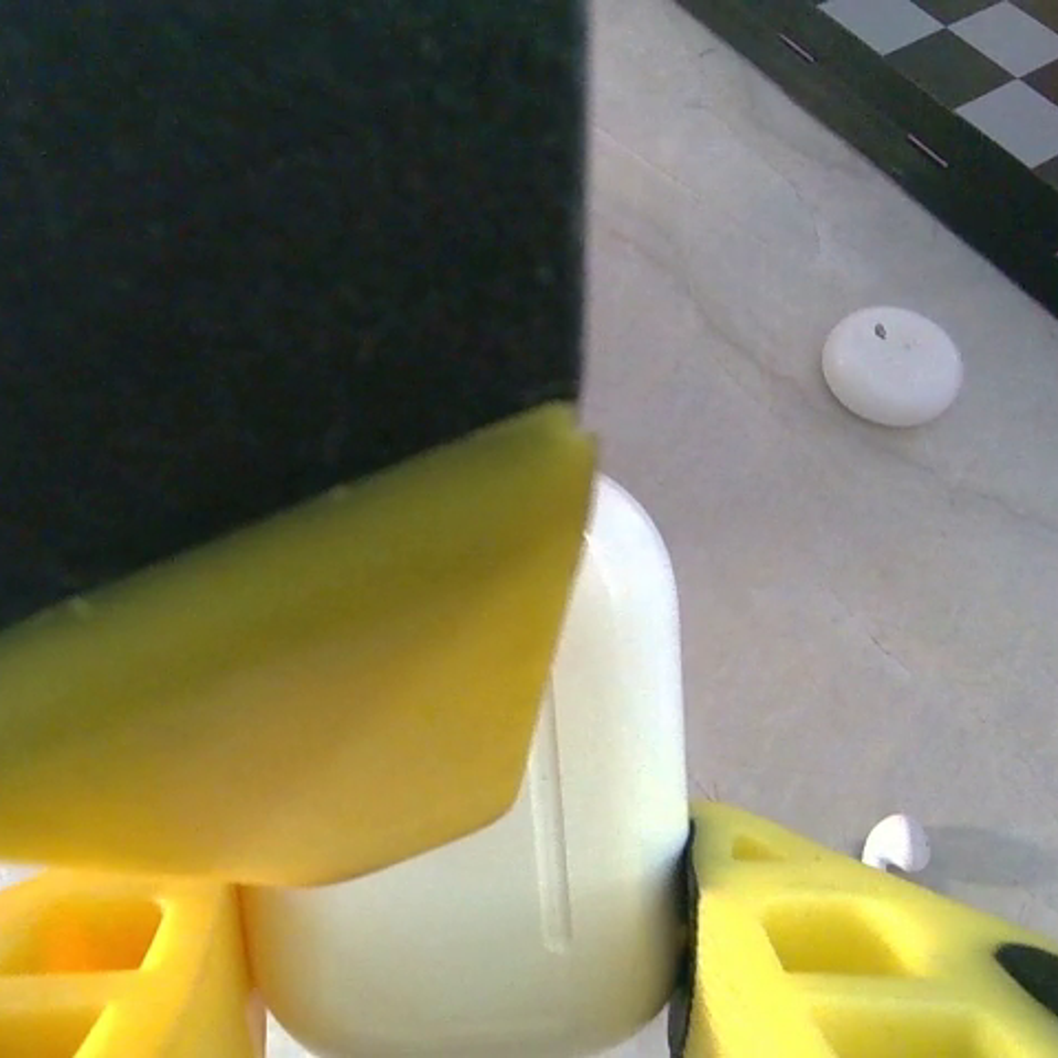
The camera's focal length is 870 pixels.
Q1. the depth at the chessboard at (1023,109)? Measure in cm. Answer in JSON.
A1. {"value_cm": 35.0}

Q2. Tell me how far into the scene the closed white pebble case at (893,364) sits, measured from the camera. Measure in cm. Answer in JSON.
A2. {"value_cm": 31.2}

Q3. Compute the norm of the vector from the closed white pebble case at (893,364) to the chessboard at (1023,109). Measure in cm. Answer in JSON.
A3. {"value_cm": 13.9}

Q4. gripper aperture needed for the closed white pebble case at (893,364)? Measure in cm. Answer in JSON.
A4. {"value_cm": 5.0}

